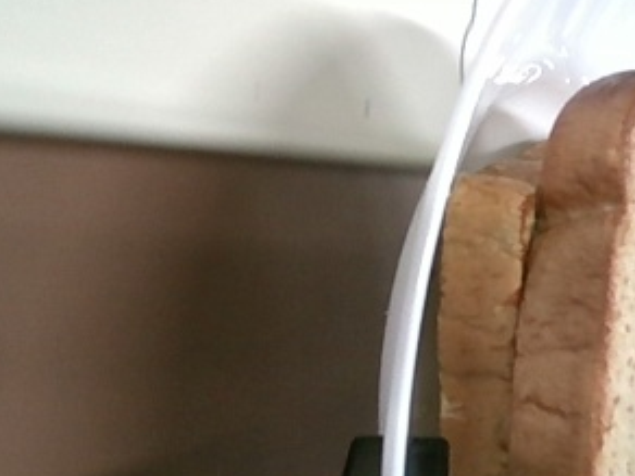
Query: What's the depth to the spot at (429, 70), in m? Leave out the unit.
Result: 0.289
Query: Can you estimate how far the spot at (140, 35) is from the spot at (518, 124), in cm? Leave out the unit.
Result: 9.4
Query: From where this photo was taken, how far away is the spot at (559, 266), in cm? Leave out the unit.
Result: 15.7
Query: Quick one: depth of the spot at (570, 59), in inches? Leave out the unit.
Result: 8.9
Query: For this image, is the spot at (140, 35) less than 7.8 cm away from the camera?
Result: No.
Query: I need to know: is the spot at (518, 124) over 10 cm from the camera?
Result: Yes.
